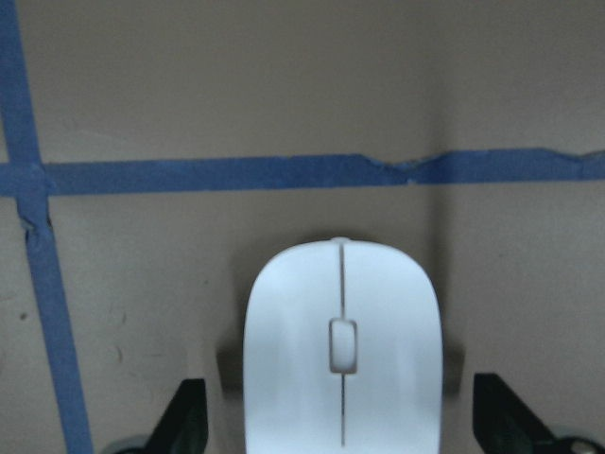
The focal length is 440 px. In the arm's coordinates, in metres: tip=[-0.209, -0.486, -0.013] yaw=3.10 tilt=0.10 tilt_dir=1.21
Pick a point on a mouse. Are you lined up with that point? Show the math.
Mouse: at (343, 349)
Spot straight below the gripper: (337, 388)
Gap right in the picture ~ 0.001 m
Gap up in the picture ~ 0.031 m
Picture right, in the arm's axes = (cos(yaw), sin(yaw)) = (cos(3.10), sin(3.10)) = (-0.999, 0.042)
Picture up, in the arm's axes = (-sin(yaw), cos(yaw)) = (-0.042, -0.999)
Move = gap right * picture right + gap up * picture up = 0.001 * (-0.999, 0.042) + 0.031 * (-0.042, -0.999) = (-0.002, -0.031) m
Goal = tip + move = (-0.209, -0.486) + (-0.002, -0.031) = (-0.211, -0.517) m
Distance to move = sqrt((-0.002)**2 + (-0.031)**2) = 0.031 m
Lined up (within 0.02 m)? 0.031 >= 0.02, so no
